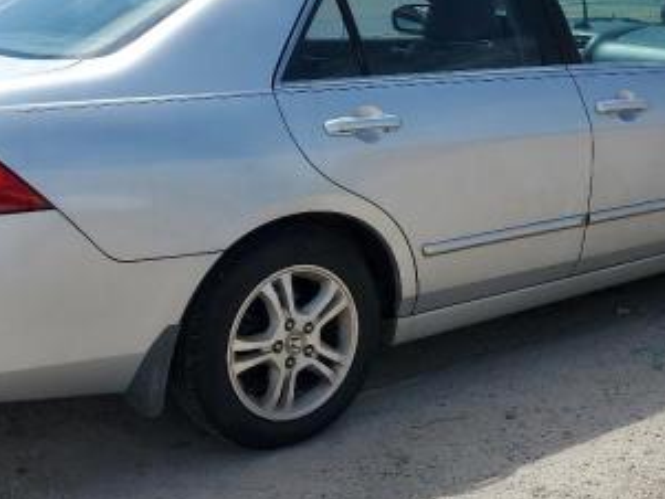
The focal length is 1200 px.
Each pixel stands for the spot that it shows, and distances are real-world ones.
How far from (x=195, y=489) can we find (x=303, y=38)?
1.41 m

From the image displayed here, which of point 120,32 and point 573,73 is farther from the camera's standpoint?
point 573,73

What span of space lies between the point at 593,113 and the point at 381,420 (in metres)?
1.36

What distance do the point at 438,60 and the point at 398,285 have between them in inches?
30.9

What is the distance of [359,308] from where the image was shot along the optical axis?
3838mm

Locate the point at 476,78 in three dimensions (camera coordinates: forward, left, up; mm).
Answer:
(4106, -491, 586)

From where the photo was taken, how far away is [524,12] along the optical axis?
14.2ft

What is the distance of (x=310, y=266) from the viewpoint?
12.1ft

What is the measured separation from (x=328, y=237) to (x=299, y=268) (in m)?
0.15

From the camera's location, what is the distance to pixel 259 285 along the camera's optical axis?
11.7 ft

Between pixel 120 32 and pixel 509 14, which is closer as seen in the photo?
pixel 120 32

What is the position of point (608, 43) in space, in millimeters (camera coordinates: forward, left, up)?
(4722, -1085, 812)

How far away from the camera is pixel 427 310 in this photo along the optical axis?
407 centimetres

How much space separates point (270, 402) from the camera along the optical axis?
3.74 metres

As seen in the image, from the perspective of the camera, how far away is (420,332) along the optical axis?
411cm

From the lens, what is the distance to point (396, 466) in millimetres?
3695

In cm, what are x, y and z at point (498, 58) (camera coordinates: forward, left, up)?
(423, -58, 67)

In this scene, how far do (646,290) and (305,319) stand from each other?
2.21m

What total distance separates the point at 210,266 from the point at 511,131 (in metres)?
1.25

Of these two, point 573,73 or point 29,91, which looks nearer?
point 29,91

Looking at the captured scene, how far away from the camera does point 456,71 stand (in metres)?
4.09
